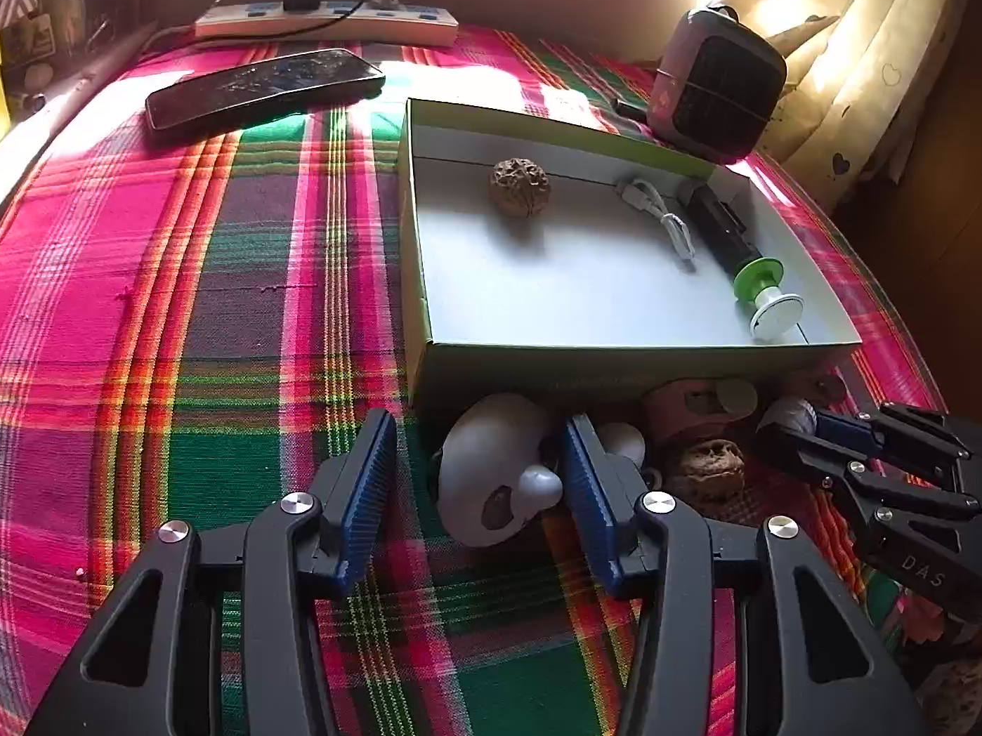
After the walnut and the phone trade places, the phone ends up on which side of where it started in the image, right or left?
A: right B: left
A

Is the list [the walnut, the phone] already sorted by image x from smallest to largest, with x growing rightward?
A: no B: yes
A

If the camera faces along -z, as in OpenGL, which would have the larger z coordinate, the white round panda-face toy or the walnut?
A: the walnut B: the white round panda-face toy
B

